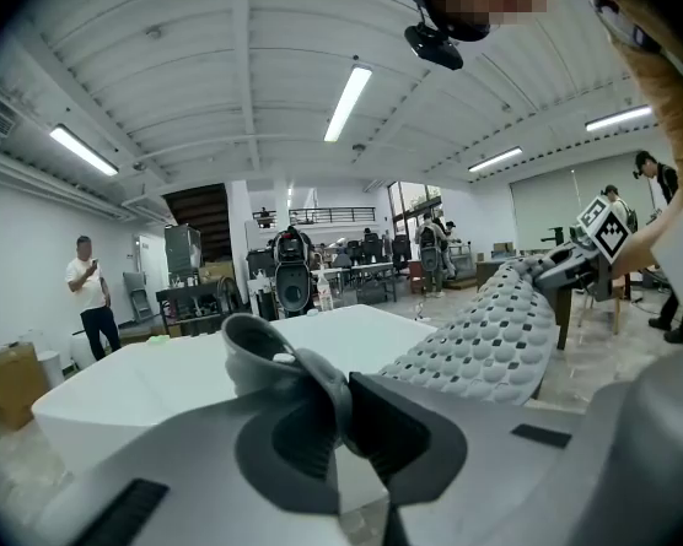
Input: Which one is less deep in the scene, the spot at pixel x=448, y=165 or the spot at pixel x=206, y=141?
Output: The spot at pixel x=206, y=141
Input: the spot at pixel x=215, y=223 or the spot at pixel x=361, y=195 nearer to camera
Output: The spot at pixel x=215, y=223
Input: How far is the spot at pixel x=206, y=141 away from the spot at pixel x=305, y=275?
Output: 2.42 meters
